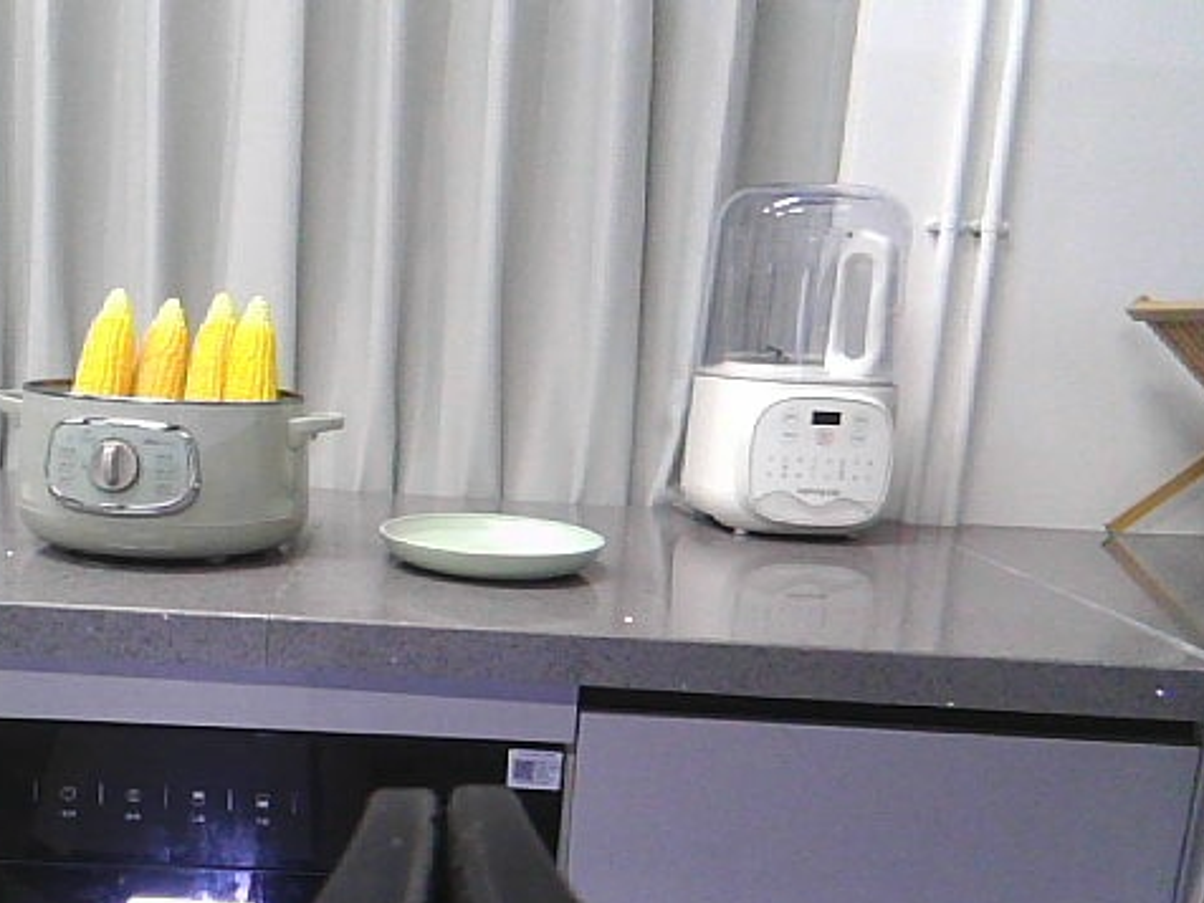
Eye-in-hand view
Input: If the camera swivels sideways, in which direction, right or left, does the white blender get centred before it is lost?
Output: right
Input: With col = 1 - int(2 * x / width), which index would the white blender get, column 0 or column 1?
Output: column 0
